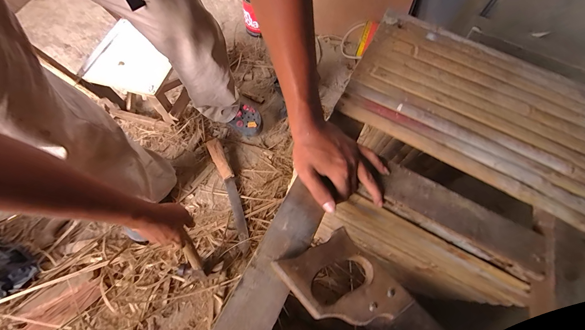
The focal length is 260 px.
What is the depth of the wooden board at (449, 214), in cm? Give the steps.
Opposite edges: (377, 179), (545, 263)
Physical size ≈ 27.8 cm
Size in pixels = √((545 − 377)² + (263 − 179)²) = 188 px
Depth = focal length × physical size / size in pixels = 260 × 27.8 / 188 = 38.4 cm
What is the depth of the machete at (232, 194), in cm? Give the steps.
Opposite edges: (212, 139), (248, 250)
Physical size ≈ 37.3 cm
Size in pixels = √((248 − 212)² + (250 − 139)²) = 117 px
Depth = focal length × physical size / size in pixels = 260 × 37.3 / 117 = 82.9 cm
